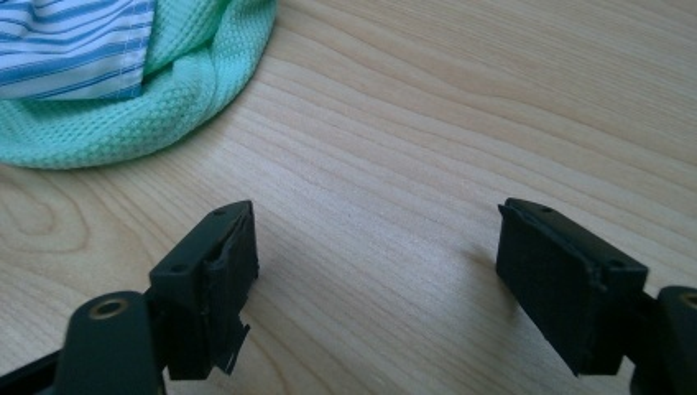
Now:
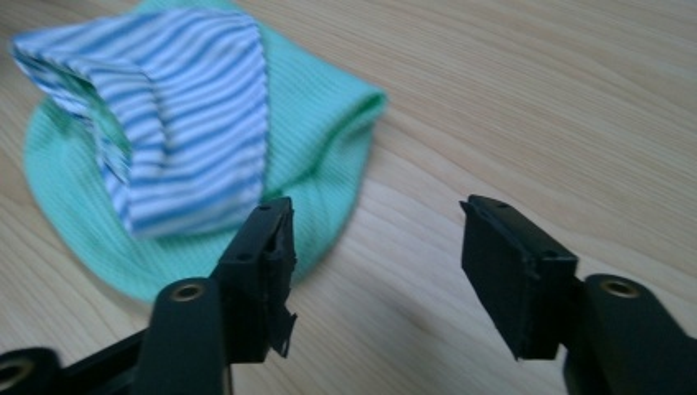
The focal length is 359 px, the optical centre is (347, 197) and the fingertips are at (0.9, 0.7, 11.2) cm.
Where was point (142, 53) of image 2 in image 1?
out of view
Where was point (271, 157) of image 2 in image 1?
[158, 28]
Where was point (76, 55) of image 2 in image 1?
out of view
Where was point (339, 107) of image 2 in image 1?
out of view
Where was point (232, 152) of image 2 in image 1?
[112, 17]
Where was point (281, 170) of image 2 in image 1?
[170, 40]
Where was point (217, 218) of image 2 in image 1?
[92, 82]
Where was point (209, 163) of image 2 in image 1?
[86, 29]
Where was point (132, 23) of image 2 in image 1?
out of view
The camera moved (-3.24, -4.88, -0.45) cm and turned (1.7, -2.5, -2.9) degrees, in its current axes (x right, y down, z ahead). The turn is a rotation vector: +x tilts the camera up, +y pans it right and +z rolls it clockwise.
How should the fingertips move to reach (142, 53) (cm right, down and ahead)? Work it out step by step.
Match in image 1: out of view, so can't triangulate
Depth by eye ≈ 16.7 cm
Right of the camera ≈ -9.7 cm
Down from the camera ≈ -6.8 cm
Offset = (right, down, depth) − fingertips = (-9.7, -6.8, 16.7) − (0.9, 0.7, 11.2) = (-10.6, -7.5, 5.5) cm
Is that point where the fingertips would close? no
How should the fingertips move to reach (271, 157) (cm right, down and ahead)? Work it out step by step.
Match in image 1: (158, 28)
Lens distortion: small
With the camera's turn undone = (158, 28) rotated by (-1.7, 2.5, 2.9) degrees = (188, 36)
Shift in y = 36 − 157 = -121 px
Pixels from centre = 36 − 197 = -161 px
Depth = (focal length × move down − pixels from centre × move ahead) ÷ shift = (359 × (-4.88) − (-161) × (-0.45)) ÷ (-121) = (-1751.92 − 72.45) ÷ (-121) = -1824.37 ÷ (-121) = 15.1 cm
Right of the camera = (x − centre x) × depth ÷ focal length = (271 − 347) × 15.1 ÷ 359 = -3.2 cm
Down from the camera = (y − centre y) × depth ÷ focal length = (157 − 197) × 15.1 ÷ 359 = -1.7 cm
Offset = (right, down, depth) − fingertips = (-3.2, -1.7, 15.1) − (0.9, 0.7, 11.2) = (-4.1, -2.4, 3.9) cm
Is that point where the fingertips would close? no
